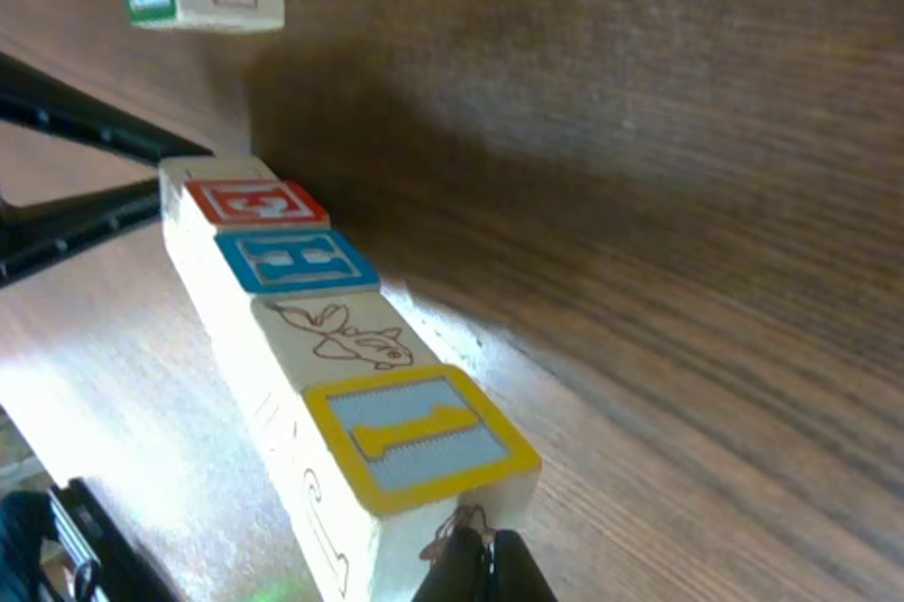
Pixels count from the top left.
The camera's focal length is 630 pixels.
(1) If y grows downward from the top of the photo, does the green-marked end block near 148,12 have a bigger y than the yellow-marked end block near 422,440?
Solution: No.
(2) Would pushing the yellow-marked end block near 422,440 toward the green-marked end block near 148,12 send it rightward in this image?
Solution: No.
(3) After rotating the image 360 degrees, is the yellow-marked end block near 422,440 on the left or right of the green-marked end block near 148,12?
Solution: Right.
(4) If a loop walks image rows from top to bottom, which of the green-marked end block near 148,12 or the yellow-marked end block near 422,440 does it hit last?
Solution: The yellow-marked end block.
